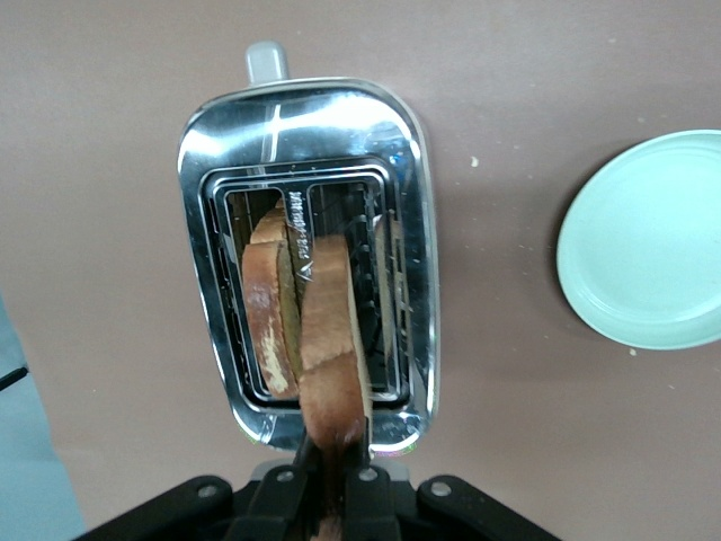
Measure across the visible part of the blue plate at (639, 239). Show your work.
True span ≈ 18.9 cm
Edges: (638, 145), (638, 346)
Span in the image = 346 − 145 = 201 px
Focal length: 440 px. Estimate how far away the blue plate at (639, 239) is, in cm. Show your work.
Distance from the camera = focal length × true span / span in the image = 440 × 18.9 / 201 = 41.4 cm
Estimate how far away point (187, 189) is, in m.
0.26
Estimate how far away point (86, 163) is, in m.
0.46
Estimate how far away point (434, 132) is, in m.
0.40
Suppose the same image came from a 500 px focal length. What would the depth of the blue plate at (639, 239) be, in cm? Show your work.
Distance from the camera = focal length × true span / span in the image = 500 × 18.9 / 201 = 47.0 cm
